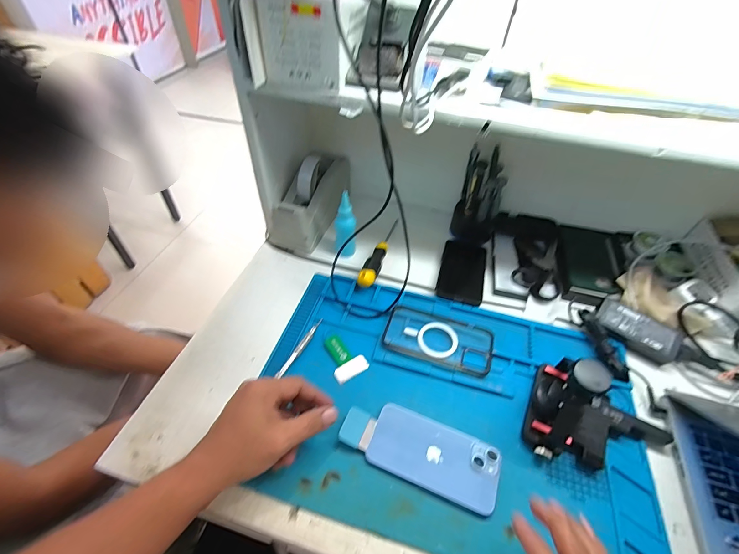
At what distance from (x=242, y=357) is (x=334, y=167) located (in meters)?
0.388

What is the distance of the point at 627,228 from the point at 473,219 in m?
0.295

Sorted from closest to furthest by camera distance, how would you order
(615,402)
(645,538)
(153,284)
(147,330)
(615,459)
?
(645,538) < (615,459) < (615,402) < (147,330) < (153,284)

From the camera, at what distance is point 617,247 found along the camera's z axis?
63.8 centimetres

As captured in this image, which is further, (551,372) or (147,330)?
(147,330)

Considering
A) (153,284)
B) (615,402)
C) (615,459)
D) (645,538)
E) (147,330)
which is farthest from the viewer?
(153,284)

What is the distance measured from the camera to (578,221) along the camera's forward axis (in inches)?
27.48

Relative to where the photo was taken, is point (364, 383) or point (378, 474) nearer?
point (378, 474)

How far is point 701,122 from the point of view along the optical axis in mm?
388

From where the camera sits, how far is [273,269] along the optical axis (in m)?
0.586

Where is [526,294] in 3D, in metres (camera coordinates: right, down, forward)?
(0.256, 0.029, 0.568)

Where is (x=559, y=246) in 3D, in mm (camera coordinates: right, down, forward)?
(344, -55, 632)

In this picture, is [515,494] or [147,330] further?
[147,330]

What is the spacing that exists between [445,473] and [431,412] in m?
0.070

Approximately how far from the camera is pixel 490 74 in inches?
18.71

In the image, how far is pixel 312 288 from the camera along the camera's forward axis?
0.569 metres

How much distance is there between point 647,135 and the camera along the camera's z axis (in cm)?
39.6

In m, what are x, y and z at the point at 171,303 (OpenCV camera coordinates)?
(-1.024, 0.136, 1.804)

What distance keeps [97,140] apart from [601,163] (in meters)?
1.574

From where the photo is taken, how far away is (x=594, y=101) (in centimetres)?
40.6

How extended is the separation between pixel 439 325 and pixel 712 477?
0.343 m

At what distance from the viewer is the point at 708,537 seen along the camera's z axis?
35.6cm

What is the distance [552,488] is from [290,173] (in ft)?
1.975
